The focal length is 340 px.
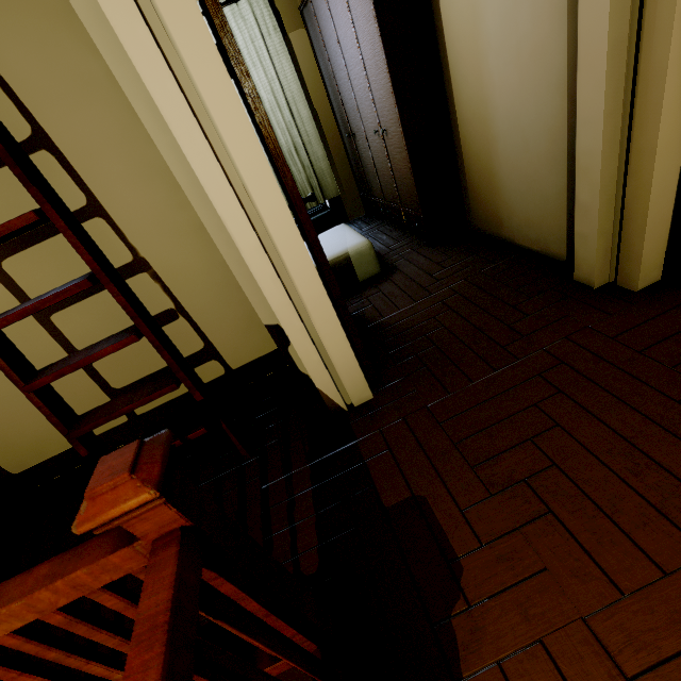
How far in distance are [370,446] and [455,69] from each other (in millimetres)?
2803

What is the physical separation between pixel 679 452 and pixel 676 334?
695 mm

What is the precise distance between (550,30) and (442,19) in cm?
105

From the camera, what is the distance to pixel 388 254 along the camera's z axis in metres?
3.63

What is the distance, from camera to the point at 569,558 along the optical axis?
1137 mm

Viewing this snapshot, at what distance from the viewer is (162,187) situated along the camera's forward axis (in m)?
1.90

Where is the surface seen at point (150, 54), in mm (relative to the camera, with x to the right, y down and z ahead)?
(-612, -920, 1097)

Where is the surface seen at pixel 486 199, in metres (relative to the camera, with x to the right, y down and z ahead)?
(1.26, -1.21, 2.93)

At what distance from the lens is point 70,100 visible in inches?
64.5

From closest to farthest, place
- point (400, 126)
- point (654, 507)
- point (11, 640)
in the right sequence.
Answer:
point (11, 640) → point (654, 507) → point (400, 126)

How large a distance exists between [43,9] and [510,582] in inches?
116

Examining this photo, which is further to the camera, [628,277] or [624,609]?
[628,277]

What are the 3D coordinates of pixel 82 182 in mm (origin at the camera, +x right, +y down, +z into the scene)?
(-1363, -835, 1799)

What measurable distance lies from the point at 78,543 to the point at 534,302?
314 cm

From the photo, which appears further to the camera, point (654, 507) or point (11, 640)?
point (654, 507)

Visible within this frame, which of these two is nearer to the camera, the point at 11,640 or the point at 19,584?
the point at 19,584

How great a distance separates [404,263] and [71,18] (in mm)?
2662

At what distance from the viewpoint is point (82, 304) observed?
2.08 meters

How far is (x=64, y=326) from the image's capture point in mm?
2113

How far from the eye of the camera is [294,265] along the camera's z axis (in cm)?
155

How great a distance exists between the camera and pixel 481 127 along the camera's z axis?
2.59 metres

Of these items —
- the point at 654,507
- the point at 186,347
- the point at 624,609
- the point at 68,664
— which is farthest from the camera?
the point at 186,347

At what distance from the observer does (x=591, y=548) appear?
1137mm
